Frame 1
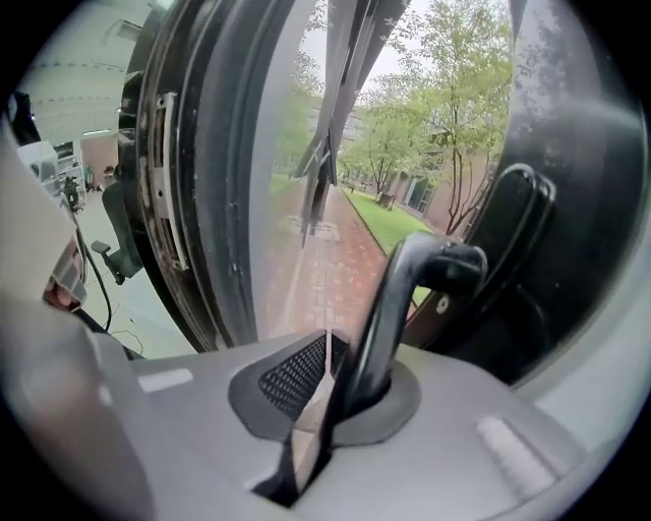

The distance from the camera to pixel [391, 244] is 3.30 m.
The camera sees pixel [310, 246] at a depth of 2.61 m.
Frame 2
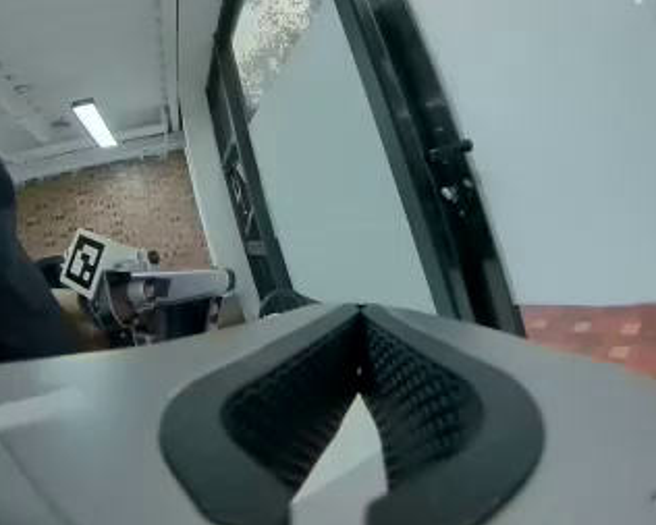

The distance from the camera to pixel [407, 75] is 0.60 m.
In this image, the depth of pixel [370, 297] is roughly 1.10 m.
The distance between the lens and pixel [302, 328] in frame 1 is 1.38 m.
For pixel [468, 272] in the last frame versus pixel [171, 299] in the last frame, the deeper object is pixel [468, 272] in the last frame.
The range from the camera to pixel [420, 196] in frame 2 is 0.66 m.
